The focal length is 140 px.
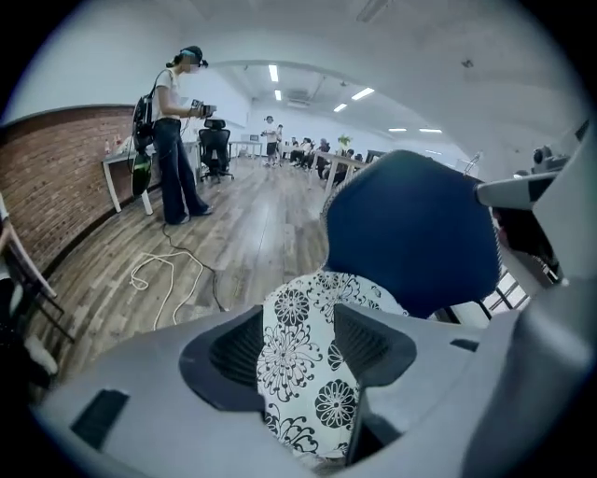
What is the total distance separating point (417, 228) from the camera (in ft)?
0.938

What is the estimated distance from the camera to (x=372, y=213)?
1.030 ft

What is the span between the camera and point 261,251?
1087mm

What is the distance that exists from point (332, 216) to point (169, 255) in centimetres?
120.1

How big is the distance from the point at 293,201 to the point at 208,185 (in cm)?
155.9

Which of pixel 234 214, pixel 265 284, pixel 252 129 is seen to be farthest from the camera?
pixel 252 129

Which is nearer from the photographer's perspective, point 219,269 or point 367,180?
point 367,180

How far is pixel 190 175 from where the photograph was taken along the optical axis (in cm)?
112.4

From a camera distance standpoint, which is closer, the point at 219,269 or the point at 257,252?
the point at 219,269

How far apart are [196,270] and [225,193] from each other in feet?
4.872

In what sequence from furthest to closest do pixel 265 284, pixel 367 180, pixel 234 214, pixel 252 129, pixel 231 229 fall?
1. pixel 252 129
2. pixel 234 214
3. pixel 231 229
4. pixel 265 284
5. pixel 367 180

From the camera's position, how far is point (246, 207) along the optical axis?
166.0cm

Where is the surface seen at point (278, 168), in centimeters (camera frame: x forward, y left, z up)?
(426.6, 64.6, 224.2)

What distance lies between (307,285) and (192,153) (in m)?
2.777

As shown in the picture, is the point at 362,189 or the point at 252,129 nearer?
the point at 362,189

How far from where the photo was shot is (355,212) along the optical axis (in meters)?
0.321

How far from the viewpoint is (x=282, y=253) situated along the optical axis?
3.640ft

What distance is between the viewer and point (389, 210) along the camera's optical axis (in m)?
0.300

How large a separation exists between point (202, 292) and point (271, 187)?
2189mm

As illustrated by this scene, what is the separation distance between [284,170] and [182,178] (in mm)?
3501

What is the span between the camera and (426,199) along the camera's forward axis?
0.263m

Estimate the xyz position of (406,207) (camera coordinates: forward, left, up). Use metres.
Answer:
(0.286, -0.257, 0.072)

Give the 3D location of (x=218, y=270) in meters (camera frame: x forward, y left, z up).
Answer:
(0.862, 0.535, -0.218)
